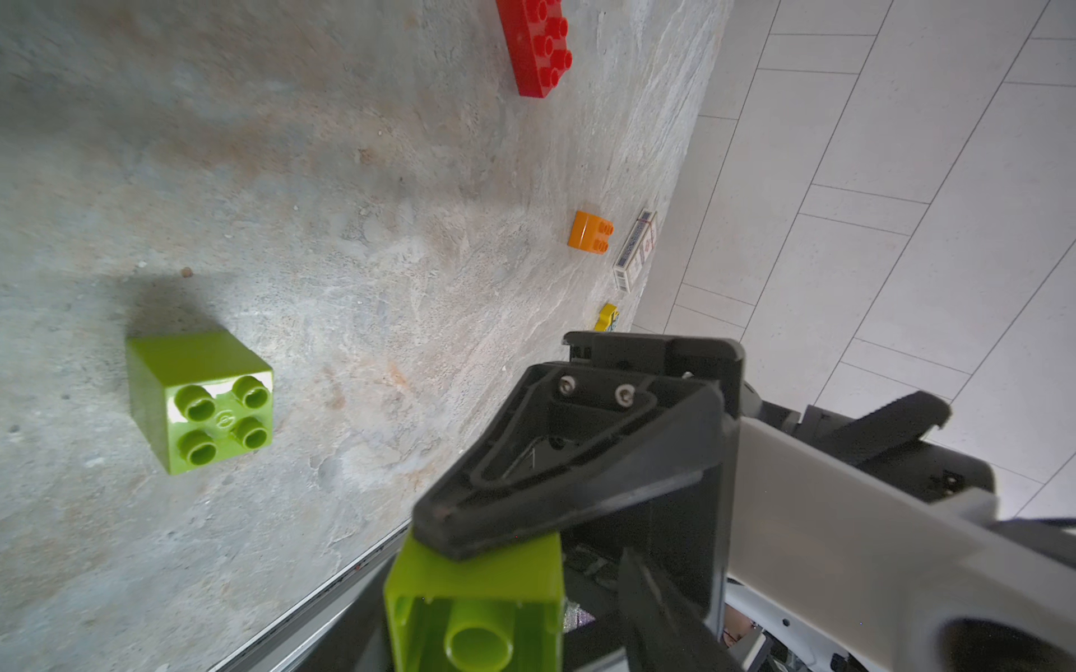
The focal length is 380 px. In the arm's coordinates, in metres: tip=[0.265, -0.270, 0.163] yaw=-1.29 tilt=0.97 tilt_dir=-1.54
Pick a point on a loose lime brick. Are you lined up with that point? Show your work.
Loose lime brick: pixel (201, 401)
Spot straight below the gripper: (245, 349)
Offset right in the image: about -0.025 m
Offset up in the image: about 0.012 m, after correcting for the viewing angle (in raw pixels, the point is below the landing spot)
Image right, in the arm's axes = (cos(yaw), sin(yaw)) = (cos(-1.29), sin(-1.29)) = (0.277, -0.961)
Image up, in the arm's axes = (-sin(yaw), cos(yaw)) = (0.961, 0.277)
Move = offset right * image right + offset up * image up = -0.025 * (0.277, -0.961) + 0.012 * (0.961, 0.277) = (0.005, 0.027) m
Goal = tip + move = (0.265, -0.270) + (0.005, 0.027) = (0.270, -0.243) m
Length of the move = sqrt(0.005^2 + 0.027^2) = 0.027 m
Lined up (within 0.02 m)? 0.027 >= 0.02, so no
